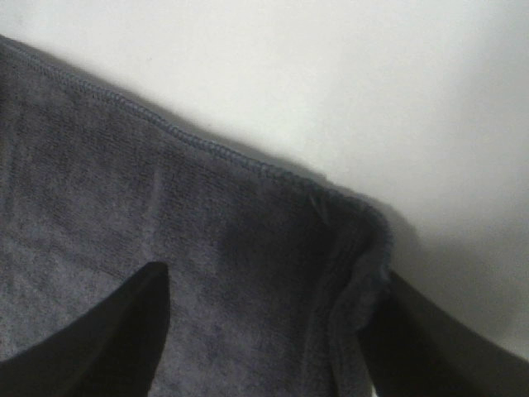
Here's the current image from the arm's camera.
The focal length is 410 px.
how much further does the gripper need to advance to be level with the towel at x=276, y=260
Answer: Looks like 12 mm.
